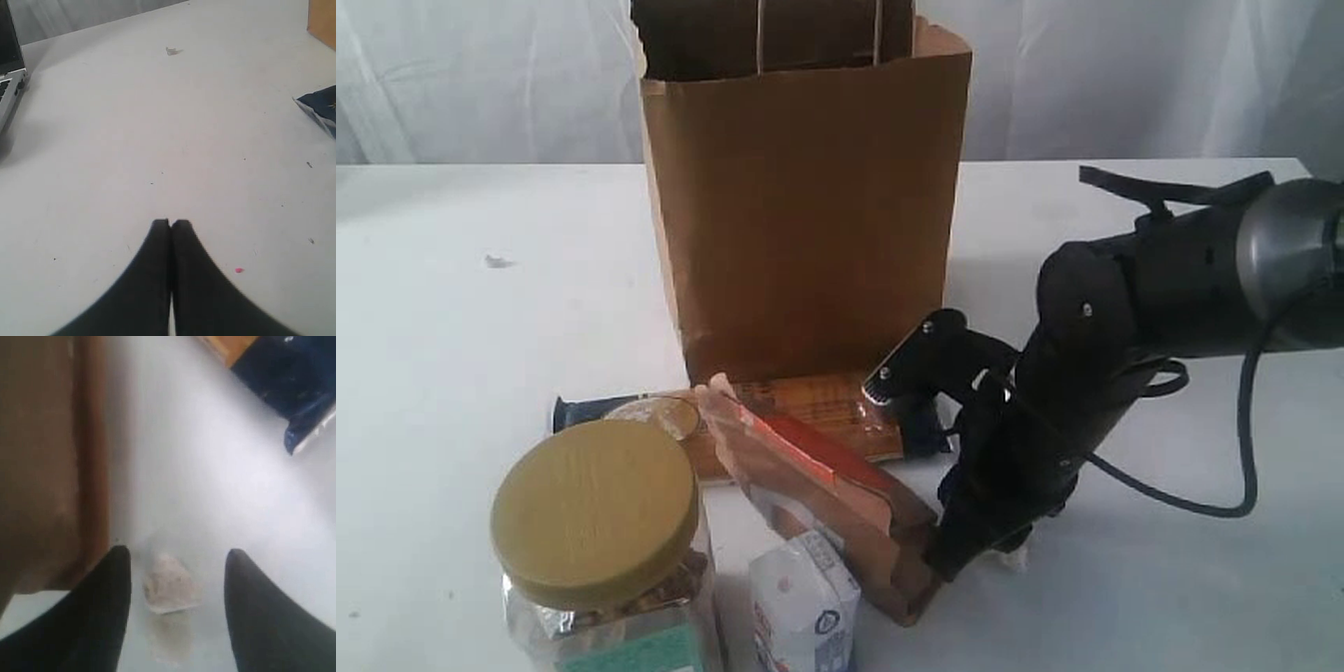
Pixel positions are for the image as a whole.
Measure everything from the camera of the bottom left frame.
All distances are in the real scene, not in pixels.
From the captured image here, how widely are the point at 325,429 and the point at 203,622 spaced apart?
0.288ft

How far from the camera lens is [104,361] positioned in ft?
0.405

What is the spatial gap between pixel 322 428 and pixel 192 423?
0.160ft

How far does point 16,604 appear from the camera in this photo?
137 millimetres

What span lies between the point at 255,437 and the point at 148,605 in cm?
7.7

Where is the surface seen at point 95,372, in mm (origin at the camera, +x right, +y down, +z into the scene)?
(-26, -47, 122)

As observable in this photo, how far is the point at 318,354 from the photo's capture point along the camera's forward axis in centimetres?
10.0

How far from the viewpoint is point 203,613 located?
139 millimetres

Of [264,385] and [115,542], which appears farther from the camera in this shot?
[115,542]

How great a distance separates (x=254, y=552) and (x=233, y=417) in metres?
0.052

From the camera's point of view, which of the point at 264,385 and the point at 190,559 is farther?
the point at 190,559

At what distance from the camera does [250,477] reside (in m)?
0.130

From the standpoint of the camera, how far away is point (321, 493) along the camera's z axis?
13.1 centimetres

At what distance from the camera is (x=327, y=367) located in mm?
101

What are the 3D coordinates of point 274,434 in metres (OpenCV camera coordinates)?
(0.040, -0.026, 0.128)

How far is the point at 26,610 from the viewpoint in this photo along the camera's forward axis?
0.452 feet
